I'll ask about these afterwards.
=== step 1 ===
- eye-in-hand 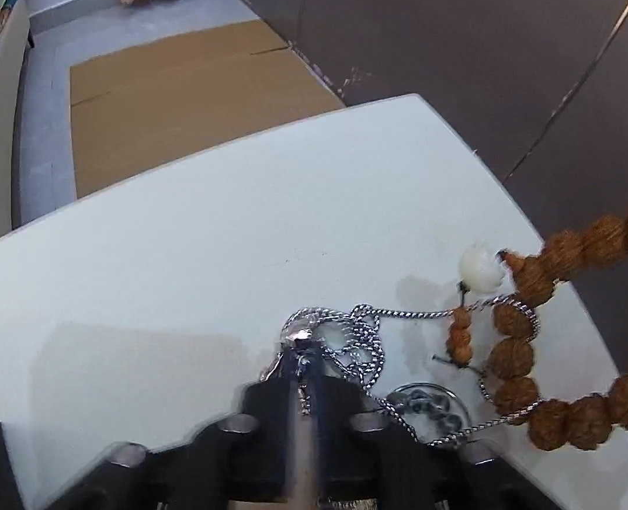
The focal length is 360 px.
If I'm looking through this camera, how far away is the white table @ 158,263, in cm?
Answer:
14.3
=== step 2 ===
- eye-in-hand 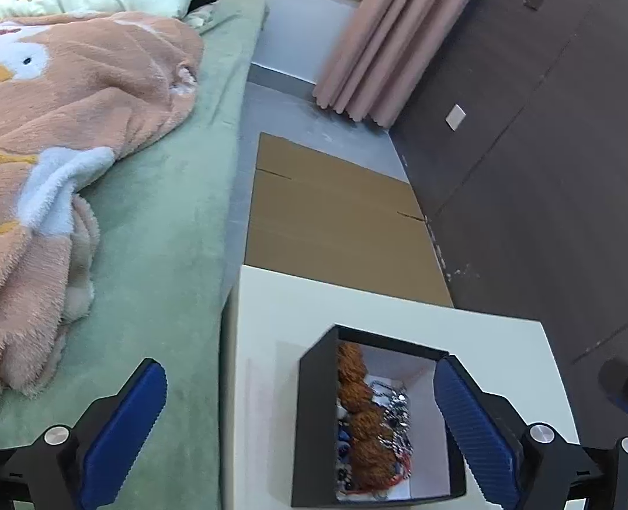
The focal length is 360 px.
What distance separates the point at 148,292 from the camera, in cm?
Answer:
25.1
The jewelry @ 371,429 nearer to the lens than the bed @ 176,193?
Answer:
Yes.
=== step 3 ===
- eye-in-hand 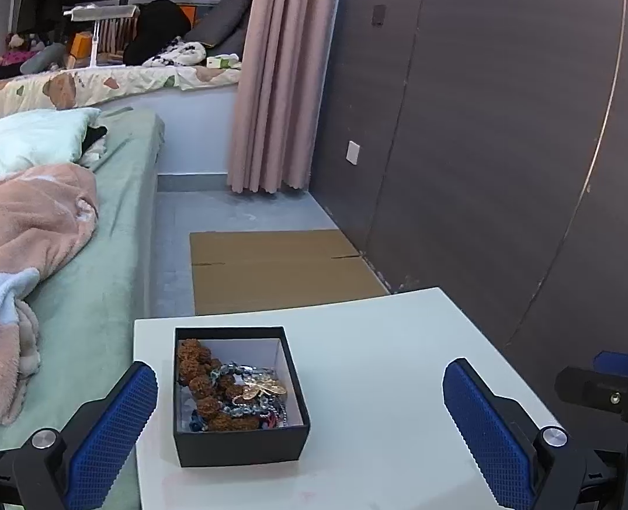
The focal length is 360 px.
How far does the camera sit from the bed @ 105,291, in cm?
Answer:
41.9
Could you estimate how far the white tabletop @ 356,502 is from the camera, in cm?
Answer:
24.7
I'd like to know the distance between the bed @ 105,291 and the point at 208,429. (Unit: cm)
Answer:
26.4
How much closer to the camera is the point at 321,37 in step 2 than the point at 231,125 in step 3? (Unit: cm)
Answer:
27.2
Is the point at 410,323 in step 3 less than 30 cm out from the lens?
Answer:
No.
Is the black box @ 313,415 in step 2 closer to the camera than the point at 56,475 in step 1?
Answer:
No.
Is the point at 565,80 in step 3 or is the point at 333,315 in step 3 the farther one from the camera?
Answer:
point at 565,80 in step 3
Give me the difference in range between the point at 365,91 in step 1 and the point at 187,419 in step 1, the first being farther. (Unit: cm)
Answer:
67.2
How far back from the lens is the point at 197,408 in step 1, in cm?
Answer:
12.0
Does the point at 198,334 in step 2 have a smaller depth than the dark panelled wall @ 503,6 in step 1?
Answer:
Yes.
